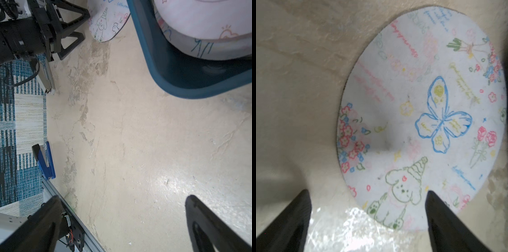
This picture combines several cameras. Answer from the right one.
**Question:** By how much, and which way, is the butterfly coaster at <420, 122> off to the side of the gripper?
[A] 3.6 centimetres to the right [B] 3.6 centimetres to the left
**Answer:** [A] 3.6 centimetres to the right

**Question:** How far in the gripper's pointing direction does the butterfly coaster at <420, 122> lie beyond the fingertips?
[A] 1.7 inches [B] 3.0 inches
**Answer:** [A] 1.7 inches

